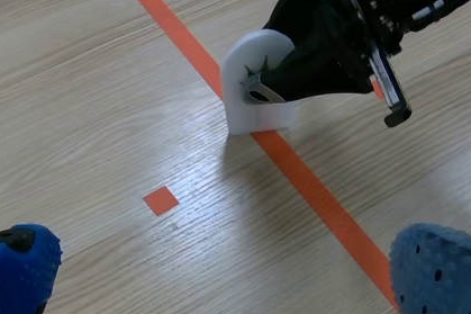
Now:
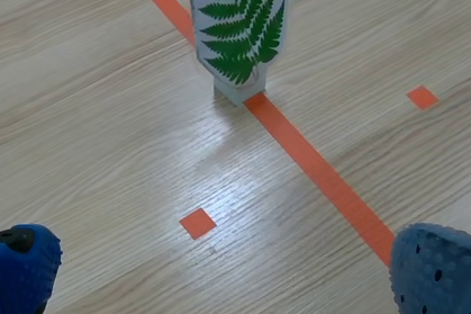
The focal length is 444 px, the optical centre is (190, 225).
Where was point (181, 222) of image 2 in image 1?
[144, 199]
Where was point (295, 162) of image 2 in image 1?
[258, 145]
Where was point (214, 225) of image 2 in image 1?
[177, 203]
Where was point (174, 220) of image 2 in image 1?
[138, 197]
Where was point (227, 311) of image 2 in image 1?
[187, 285]
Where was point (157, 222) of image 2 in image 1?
[122, 198]
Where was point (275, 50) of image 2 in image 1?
moved
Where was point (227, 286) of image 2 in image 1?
[188, 261]
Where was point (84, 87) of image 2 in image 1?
[54, 65]
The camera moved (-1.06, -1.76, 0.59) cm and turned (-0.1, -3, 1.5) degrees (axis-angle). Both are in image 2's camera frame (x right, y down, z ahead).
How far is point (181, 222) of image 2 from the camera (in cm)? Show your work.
Same point in image 1: (144, 199)
Lens distortion: small
Without the rotation = (144, 199) rotated by (0.1, 3, -1.5) degrees = (167, 199)
Disparity in y = 199 - 222 = -23 px
Pixels from centre = 199 - 225 = -26 px
Depth = (focal length * move down - pixels from centre * move ahead) / disparity = (444 * (-1.76) - (-26) * 0.59) / (-23) = (-781.44 - (-15.34)) / (-23) = -766.1 / (-23) = 33.3 cm
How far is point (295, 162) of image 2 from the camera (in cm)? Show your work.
Same point in image 1: (258, 145)
Lens distortion: small
Without the rotation = (258, 145) rotated by (0.1, 3, -1.5) degrees = (280, 141)
Disparity in y = 141 - 162 = -21 px
Pixels from centre = 141 - 225 = -84 px
Depth = (focal length * move down - pixels from centre * move ahead) / disparity = (444 * (-1.76) - (-84) * 0.59) / (-21) = (-781.44 - (-49.56)) / (-21) = -731.88 / (-21) = 34.9 cm
